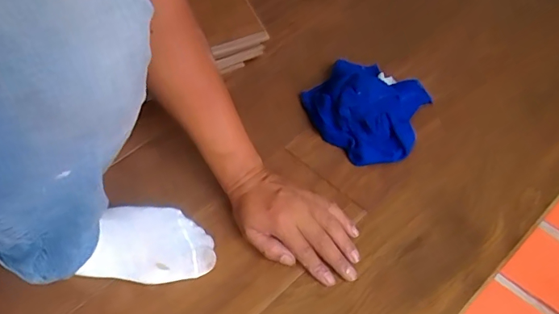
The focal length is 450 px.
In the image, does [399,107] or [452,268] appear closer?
[452,268]

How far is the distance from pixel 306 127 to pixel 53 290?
38.3 centimetres

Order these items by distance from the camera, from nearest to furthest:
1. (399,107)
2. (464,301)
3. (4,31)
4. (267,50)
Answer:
(4,31)
(464,301)
(399,107)
(267,50)

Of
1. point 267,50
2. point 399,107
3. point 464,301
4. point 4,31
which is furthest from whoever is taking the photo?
point 267,50

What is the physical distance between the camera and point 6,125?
0.599 feet

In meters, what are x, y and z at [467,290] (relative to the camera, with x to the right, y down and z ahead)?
(0.206, 0.146, 0.479)

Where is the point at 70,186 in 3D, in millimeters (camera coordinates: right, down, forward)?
(-121, 17, 264)

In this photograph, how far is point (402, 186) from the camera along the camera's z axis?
58.1 cm

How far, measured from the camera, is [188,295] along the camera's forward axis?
50.9 centimetres

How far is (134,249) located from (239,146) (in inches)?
6.52

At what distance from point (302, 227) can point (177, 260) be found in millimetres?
146

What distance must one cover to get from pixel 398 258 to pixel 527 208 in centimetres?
16.6

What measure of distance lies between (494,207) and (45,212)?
1.582 ft

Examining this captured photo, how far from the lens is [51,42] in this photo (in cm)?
16.9

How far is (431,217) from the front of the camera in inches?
21.35

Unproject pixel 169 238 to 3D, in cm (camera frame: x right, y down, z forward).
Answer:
(-12.7, 9.5, 51.7)

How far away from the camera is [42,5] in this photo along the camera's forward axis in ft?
0.531

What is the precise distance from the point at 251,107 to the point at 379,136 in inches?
7.97

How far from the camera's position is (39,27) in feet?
0.536

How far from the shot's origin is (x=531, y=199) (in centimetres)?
52.7

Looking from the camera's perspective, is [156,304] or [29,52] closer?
[29,52]

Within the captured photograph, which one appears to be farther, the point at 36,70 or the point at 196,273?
the point at 196,273

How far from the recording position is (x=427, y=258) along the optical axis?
0.506 metres
